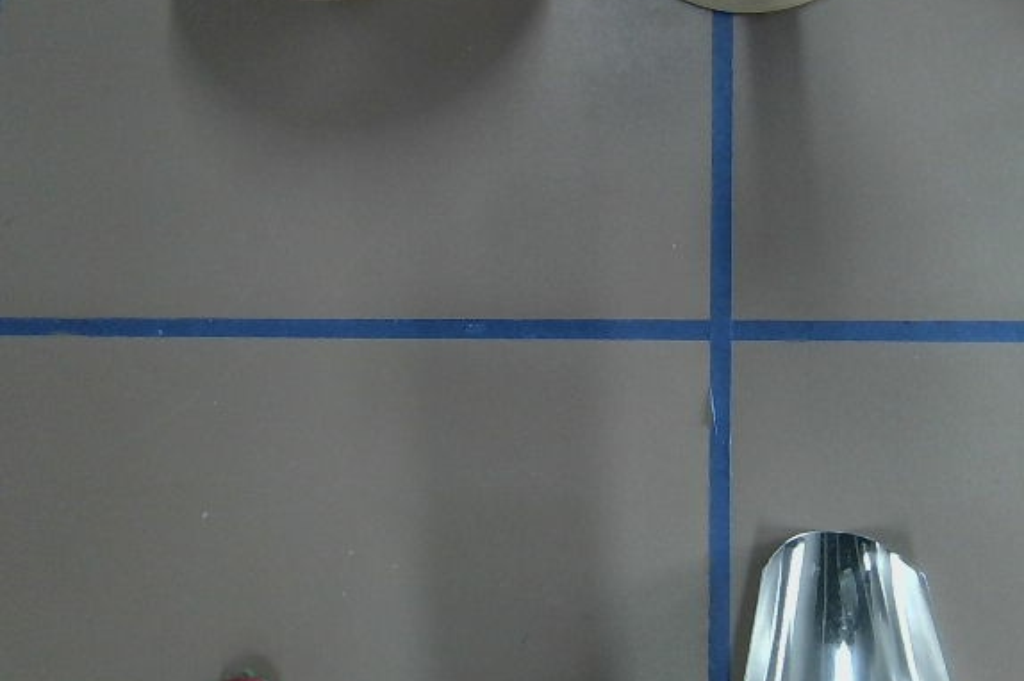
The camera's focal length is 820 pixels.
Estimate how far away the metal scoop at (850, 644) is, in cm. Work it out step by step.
Actual span: about 8.1 cm
Opposite edges: (750, 644), (937, 644)
Apparent span = 937 - 750 = 187 px
Distance = focal length * actual span / apparent span = 820 * 8.1 / 187 = 35.5 cm
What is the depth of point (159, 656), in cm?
41.7
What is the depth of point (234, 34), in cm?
43.7
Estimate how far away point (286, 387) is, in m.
0.420
